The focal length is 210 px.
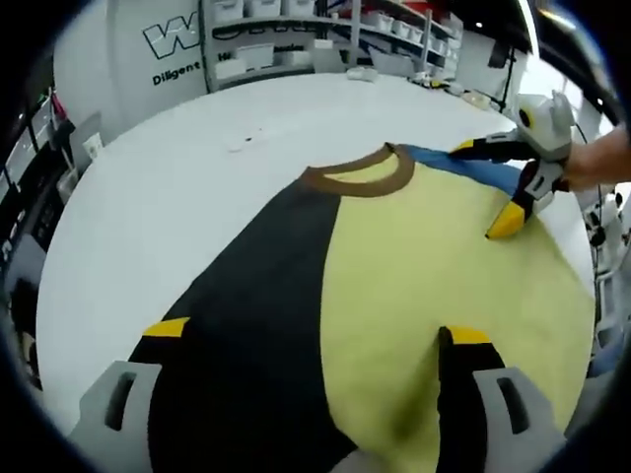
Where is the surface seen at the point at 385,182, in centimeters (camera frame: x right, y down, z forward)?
(6.6, -5.3, 19.6)

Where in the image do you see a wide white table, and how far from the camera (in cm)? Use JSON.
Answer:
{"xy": [197, 187], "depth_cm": 19.4}

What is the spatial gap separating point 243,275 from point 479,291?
17.6 cm

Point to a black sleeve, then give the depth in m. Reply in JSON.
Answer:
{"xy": [246, 325], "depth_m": 0.109}

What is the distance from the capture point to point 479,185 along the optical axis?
210 mm

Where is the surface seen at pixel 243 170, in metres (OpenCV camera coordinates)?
(-0.084, -0.071, 0.211)

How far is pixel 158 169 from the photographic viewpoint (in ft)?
0.746

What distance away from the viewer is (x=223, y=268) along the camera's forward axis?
0.436 feet

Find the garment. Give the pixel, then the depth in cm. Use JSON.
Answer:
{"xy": [394, 286], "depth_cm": 12.9}

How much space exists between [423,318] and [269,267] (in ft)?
0.348

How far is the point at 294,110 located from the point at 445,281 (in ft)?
1.219

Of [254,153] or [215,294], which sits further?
[254,153]

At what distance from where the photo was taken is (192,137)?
0.289m

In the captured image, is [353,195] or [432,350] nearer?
[432,350]

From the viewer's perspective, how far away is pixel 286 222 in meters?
0.160

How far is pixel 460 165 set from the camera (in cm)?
23.6

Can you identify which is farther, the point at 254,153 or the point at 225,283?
the point at 254,153

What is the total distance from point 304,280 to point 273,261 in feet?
0.082

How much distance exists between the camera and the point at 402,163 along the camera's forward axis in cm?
22.0

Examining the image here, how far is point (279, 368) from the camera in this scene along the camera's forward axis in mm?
95
